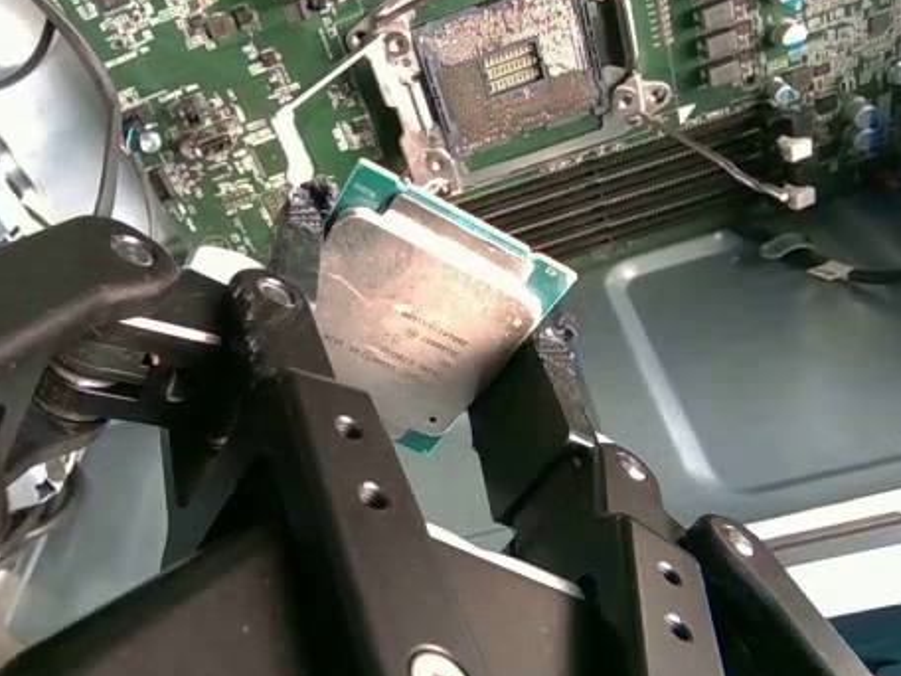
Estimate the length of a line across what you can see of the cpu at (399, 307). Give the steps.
True size: about 3.9 cm
Opposite edges: (321, 264), (502, 364)
Size in the image = sqrt((502 - 321)^2 + (364 - 264)^2) = 207 px
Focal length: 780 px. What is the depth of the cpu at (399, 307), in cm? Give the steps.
Depth = focal length * true size / size in the image = 780 * 3.9 / 207 = 14.7 cm
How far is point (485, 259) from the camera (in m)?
0.14
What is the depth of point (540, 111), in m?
0.28
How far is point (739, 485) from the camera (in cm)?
22.3
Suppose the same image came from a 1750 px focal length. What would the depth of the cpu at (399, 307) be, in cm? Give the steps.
Depth = focal length * true size / size in the image = 1750 * 3.9 / 207 = 33.0 cm
